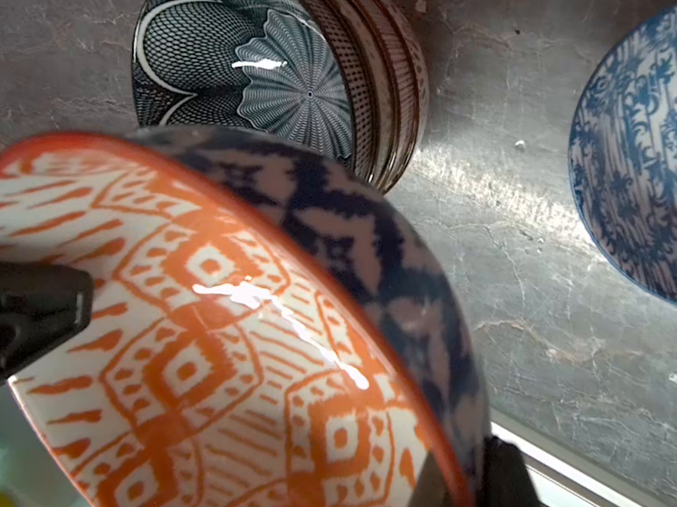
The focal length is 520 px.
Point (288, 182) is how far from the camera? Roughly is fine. 3 inches
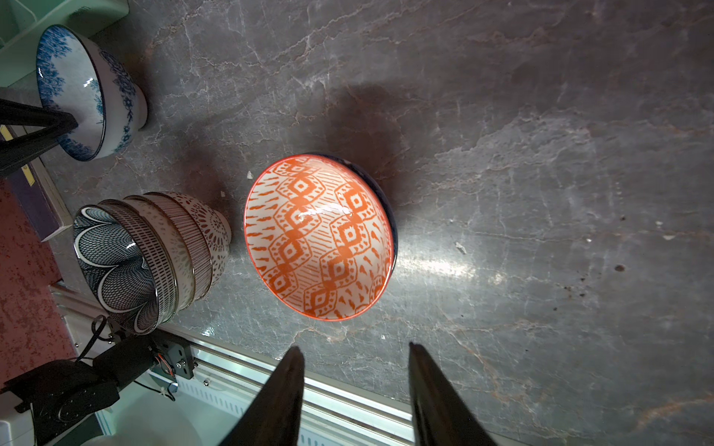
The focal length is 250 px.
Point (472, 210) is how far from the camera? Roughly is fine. 8 inches
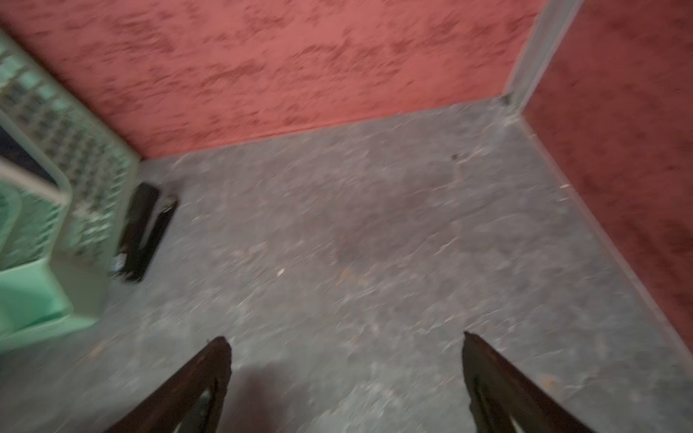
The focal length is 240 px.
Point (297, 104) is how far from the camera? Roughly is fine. 19 inches
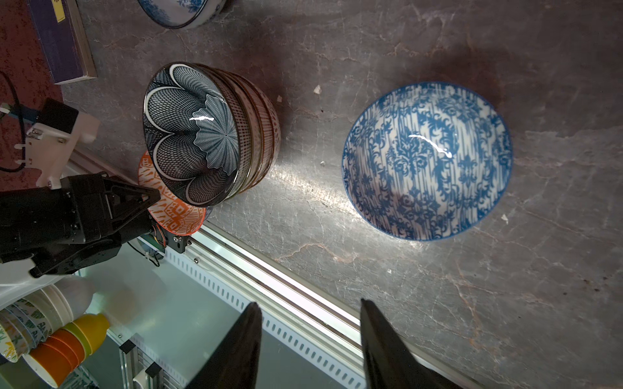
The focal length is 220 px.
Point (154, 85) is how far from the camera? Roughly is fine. 7 inches
